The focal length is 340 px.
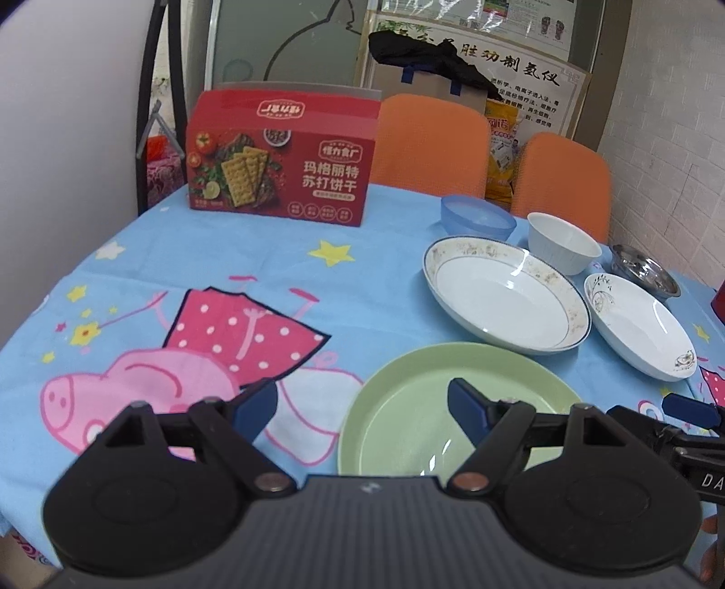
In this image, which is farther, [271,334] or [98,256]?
[98,256]

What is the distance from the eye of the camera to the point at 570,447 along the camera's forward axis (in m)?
0.067

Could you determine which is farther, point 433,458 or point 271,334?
point 271,334

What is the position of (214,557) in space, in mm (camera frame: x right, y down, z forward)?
(-25, 40, 36)

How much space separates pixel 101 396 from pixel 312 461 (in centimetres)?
14.6

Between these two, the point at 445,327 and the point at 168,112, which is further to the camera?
the point at 168,112

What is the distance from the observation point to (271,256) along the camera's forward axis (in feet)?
1.078

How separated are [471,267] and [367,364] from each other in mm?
180

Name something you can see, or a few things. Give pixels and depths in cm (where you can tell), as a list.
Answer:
- flower-patterned white plate (639, 330): 33.4 cm
- steel bowl (643, 271)
- white ribbed bowl (564, 242)
- gold-rimmed white plate (507, 298): 33.1 cm
- green plate (421, 407): 21.1 cm
- red cracker box (281, 158): 35.2 cm

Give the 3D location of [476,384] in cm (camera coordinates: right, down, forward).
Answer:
(7.3, 6.1, 23.3)

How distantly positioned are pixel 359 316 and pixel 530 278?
21.1 cm

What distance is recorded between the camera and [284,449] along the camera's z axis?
0.169 m

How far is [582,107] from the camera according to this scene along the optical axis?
1085 millimetres

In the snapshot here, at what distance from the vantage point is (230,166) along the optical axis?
354 mm

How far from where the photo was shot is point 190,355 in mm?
213

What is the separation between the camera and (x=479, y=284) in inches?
13.49

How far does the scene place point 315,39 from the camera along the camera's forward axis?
3.625 ft

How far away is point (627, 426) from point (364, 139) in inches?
13.88
